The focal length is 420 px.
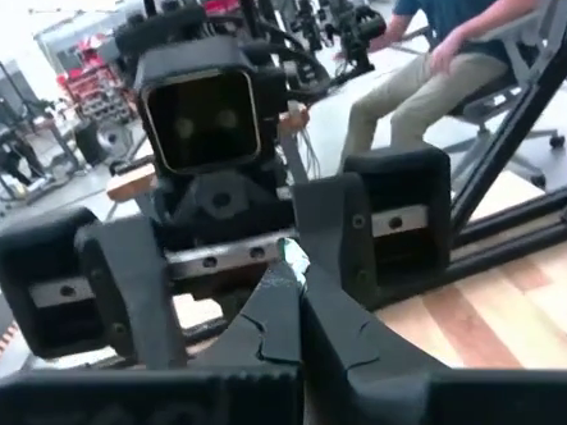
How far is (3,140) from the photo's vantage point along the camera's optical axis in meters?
4.665

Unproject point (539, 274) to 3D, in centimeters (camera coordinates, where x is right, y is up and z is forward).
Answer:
(28.4, -6.9, 47.3)

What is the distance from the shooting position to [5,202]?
479.6 centimetres

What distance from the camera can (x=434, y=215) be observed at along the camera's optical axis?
0.181 meters

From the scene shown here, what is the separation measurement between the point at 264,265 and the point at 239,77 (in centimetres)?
7.8

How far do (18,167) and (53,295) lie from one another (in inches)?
220.42

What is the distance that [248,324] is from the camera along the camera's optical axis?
0.072m

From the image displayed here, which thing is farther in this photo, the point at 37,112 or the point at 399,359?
the point at 37,112

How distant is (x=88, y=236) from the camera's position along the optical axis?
0.153 metres

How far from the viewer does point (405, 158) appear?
6.85 inches

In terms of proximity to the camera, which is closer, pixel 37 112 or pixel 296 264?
pixel 296 264

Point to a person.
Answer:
(463, 45)

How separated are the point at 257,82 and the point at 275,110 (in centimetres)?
1.5

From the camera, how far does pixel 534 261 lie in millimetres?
490

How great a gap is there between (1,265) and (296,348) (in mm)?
143

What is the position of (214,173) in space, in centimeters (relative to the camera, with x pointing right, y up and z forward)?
(-3.0, 1.7, 18.0)

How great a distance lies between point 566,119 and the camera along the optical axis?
48.0 centimetres

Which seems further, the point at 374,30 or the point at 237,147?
the point at 374,30
